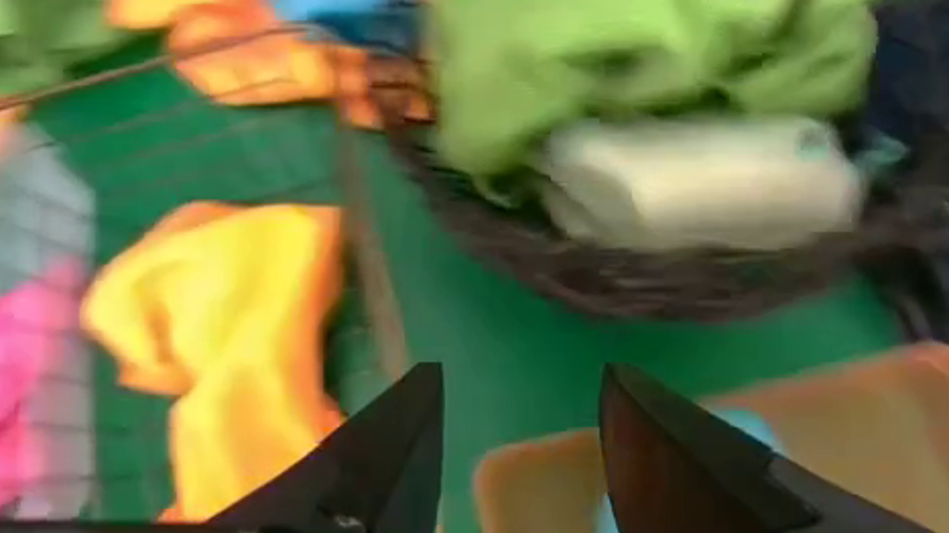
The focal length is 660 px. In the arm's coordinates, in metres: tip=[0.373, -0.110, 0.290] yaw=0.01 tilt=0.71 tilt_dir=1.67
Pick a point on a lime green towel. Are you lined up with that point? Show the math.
Lime green towel: at (637, 11)
Going straight down, the gripper lands at: (499, 484)
Error right in the picture ~ 0.052 m
Error up in the picture ~ 0.149 m
Picture right, in the arm's axes = (cos(yaw), sin(yaw)) = (cos(0.01), sin(0.01)) = (1.000, 0.010)
Picture up, in the arm's axes = (-sin(yaw), cos(yaw)) = (-0.010, 1.000)
Move = error right * picture right + error up * picture up = 0.052 * (1.000, 0.010) + 0.149 * (-0.010, 1.000) = (0.051, 0.150) m
Goal = tip + move = (0.373, -0.110) + (0.051, 0.150) = (0.424, 0.040) m
Distance to move = sqrt(0.051**2 + 0.150**2) = 0.158 m
Lined up (within 0.02 m)? 0.158 >= 0.02, so no
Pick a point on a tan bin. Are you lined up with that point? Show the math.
Tan bin: at (891, 422)
Going straight down, the gripper lands at: (499, 484)
Error right in the picture ~ 0.218 m
Error up in the picture ~ 0.034 m
Picture right, in the arm's axes = (cos(yaw), sin(yaw)) = (cos(0.01), sin(0.01)) = (1.000, 0.010)
Picture up, in the arm's axes = (-sin(yaw), cos(yaw)) = (-0.010, 1.000)
Move = error right * picture right + error up * picture up = 0.218 * (1.000, 0.010) + 0.034 * (-0.010, 1.000) = (0.218, 0.036) m
Goal = tip + move = (0.373, -0.110) + (0.218, 0.036) = (0.591, -0.074) m
Distance to move = sqrt(0.218**2 + 0.036**2) = 0.221 m
Lined up (within 0.02 m)? 0.221 >= 0.02, so no
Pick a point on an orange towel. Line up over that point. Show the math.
Orange towel: at (214, 300)
Going straight down, the gripper lands at: (499, 484)
Error right in the picture ~ -0.156 m
Error up in the picture ~ 0.099 m
Picture right, in the arm's axes = (cos(yaw), sin(yaw)) = (cos(0.01), sin(0.01)) = (1.000, 0.010)
Picture up, in the arm's axes = (-sin(yaw), cos(yaw)) = (-0.010, 1.000)
Move = error right * picture right + error up * picture up = -0.156 * (1.000, 0.010) + 0.099 * (-0.010, 1.000) = (-0.157, 0.097) m
Goal = tip + move = (0.373, -0.110) + (-0.157, 0.097) = (0.216, -0.013) m
Distance to move = sqrt((-0.157)**2 + 0.097**2) = 0.185 m
Lined up before the move (within 0.02 m)? 0.185 >= 0.02, so no
